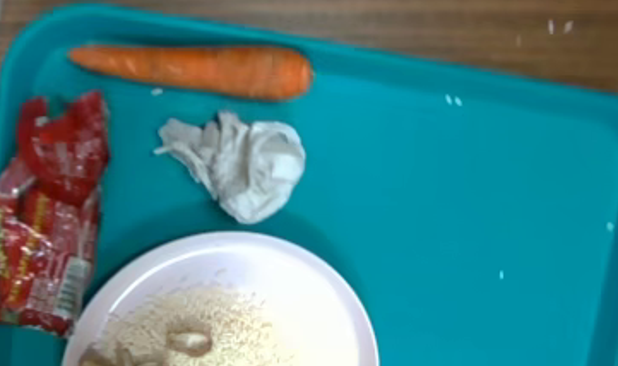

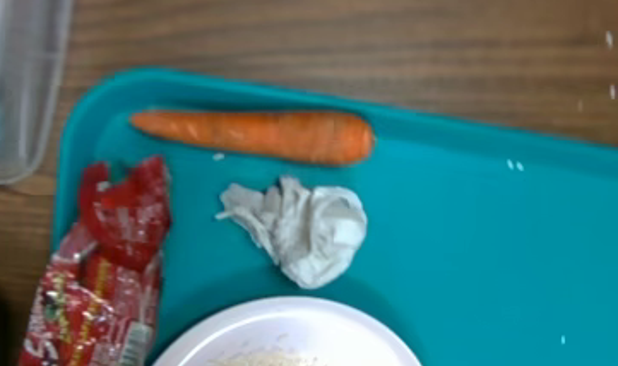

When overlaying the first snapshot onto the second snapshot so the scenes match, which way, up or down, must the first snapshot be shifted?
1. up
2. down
2.
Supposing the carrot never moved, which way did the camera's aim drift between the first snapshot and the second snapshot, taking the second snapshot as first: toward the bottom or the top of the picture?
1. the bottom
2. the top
1.
